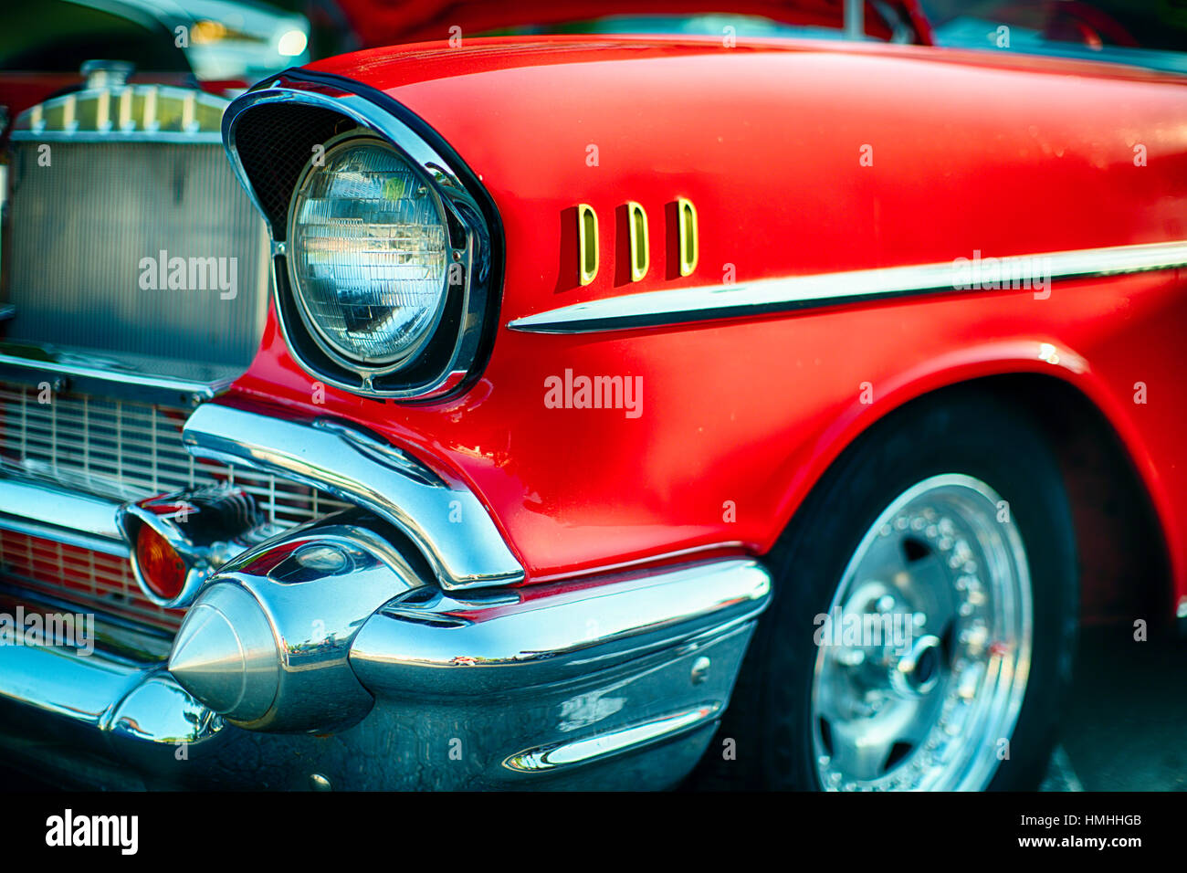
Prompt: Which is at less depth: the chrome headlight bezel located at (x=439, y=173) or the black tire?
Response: the chrome headlight bezel

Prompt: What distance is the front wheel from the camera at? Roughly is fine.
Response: 5ft

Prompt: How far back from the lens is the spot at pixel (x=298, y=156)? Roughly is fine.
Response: 5ft

